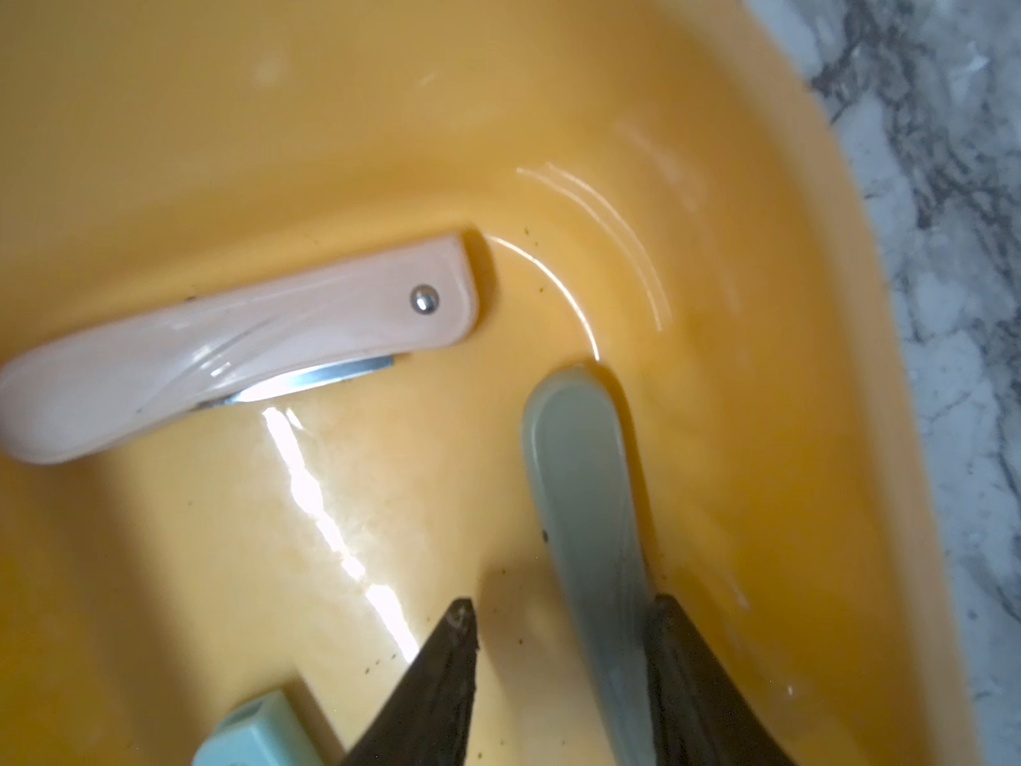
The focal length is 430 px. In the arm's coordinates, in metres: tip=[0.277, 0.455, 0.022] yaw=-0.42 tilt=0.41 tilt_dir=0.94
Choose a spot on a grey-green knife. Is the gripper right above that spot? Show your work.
Grey-green knife: at (581, 491)
Going straight down, the gripper lands at: (547, 597)
Error right in the image ~ 0.007 m
Error up in the image ~ 0.027 m
Image right, in the arm's axes = (cos(yaw), sin(yaw)) = (cos(-0.42), sin(-0.42)) = (0.913, -0.408)
Image up, in the arm's axes = (-sin(yaw), cos(yaw)) = (0.408, 0.913)
Move = error right * image right + error up * image up = 0.007 * (0.913, -0.408) + 0.027 * (0.408, 0.913) = (0.017, 0.022) m
Goal = tip + move = (0.277, 0.455) + (0.017, 0.022) = (0.294, 0.477) m
Length of the move = sqrt(0.017**2 + 0.022**2) = 0.028 m
Lined up (within 0.02 m)? 0.028 >= 0.02, so no
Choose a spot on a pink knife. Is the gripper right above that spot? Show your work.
Pink knife: at (232, 345)
Going straight down, the gripper lands at: (547, 597)
Error right in the image ~ -0.066 m
Error up in the image ~ 0.057 m
Image right, in the arm's axes = (cos(yaw), sin(yaw)) = (cos(-0.42), sin(-0.42)) = (0.913, -0.408)
Image up, in the arm's axes = (-sin(yaw), cos(yaw)) = (0.408, 0.913)
Move = error right * image right + error up * image up = -0.066 * (0.913, -0.408) + 0.057 * (0.408, 0.913) = (-0.037, 0.079) m
Goal = tip + move = (0.277, 0.455) + (-0.037, 0.079) = (0.240, 0.534) m
Length of the move = sqrt((-0.037)**2 + 0.079**2) = 0.087 m
Lined up (within 0.02 m)? 0.087 >= 0.02, so no
